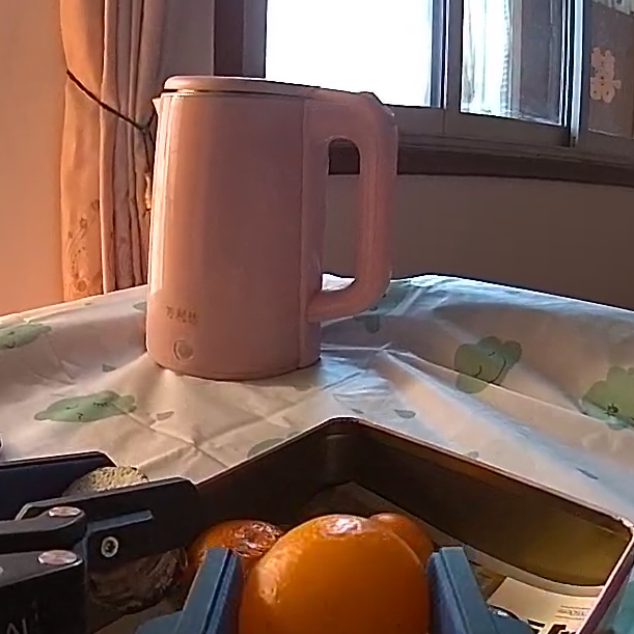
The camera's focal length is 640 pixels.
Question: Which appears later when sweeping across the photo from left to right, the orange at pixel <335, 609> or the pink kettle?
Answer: the orange

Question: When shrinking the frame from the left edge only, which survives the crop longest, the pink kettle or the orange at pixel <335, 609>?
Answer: the orange

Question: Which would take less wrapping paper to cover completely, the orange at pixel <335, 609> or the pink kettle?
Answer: the orange

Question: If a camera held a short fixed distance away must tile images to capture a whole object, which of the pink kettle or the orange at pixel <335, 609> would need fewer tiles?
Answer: the orange

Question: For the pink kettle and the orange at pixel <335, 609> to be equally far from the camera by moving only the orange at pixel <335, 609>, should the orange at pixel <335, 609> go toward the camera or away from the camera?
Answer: away from the camera

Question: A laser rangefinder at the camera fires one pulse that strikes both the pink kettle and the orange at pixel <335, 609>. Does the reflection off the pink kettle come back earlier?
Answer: no

